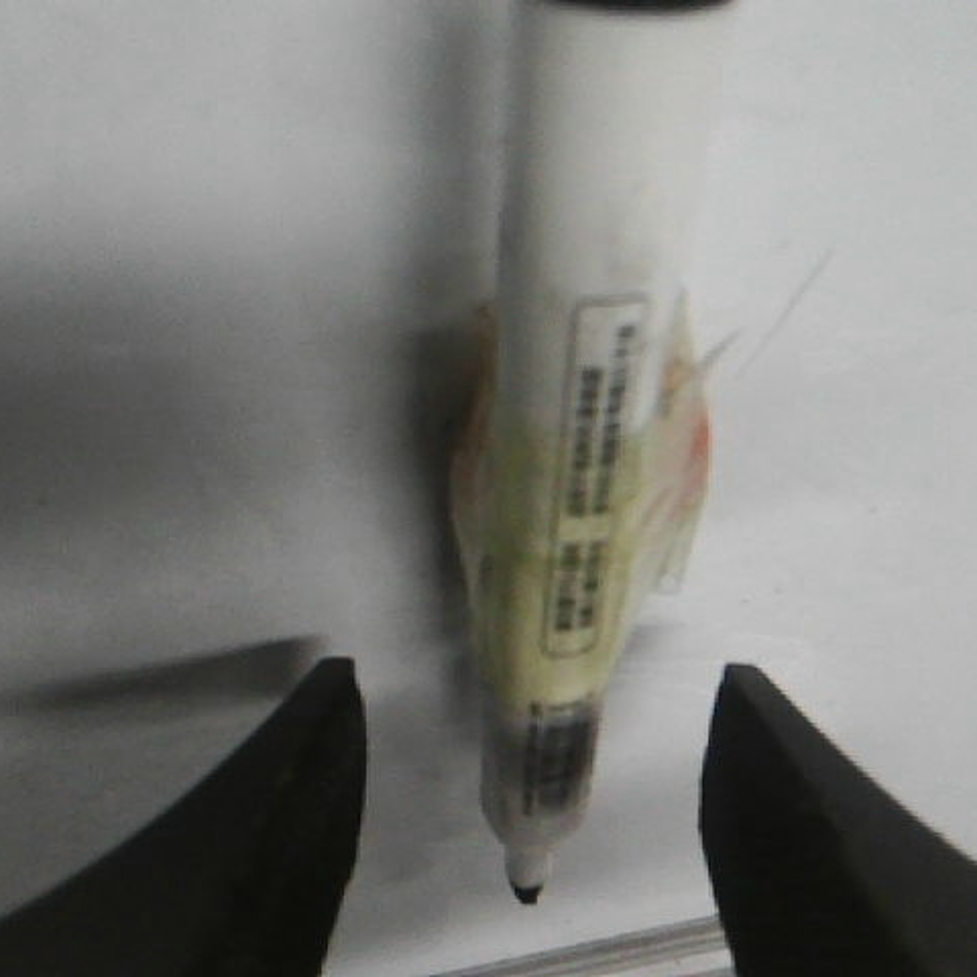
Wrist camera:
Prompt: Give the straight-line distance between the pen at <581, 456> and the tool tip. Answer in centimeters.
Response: 4.1 cm.

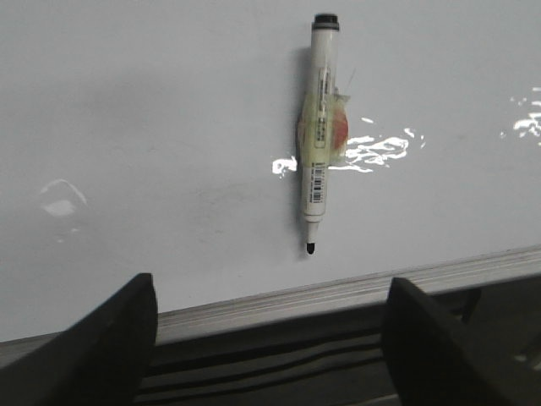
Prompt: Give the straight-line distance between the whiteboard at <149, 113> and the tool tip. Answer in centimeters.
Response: 17.1 cm.

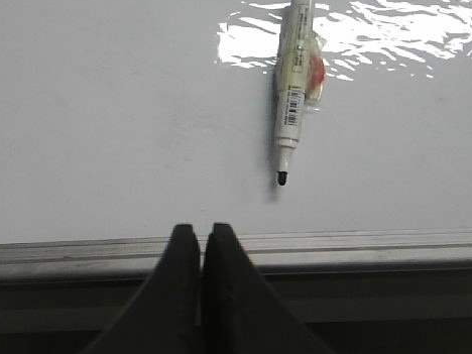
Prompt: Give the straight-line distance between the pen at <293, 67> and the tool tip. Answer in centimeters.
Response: 19.9 cm.

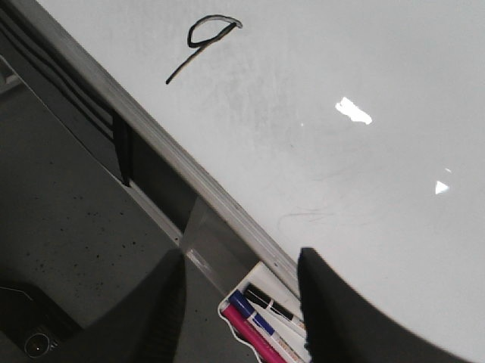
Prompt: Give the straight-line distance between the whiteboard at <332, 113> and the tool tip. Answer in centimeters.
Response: 17.8 cm.

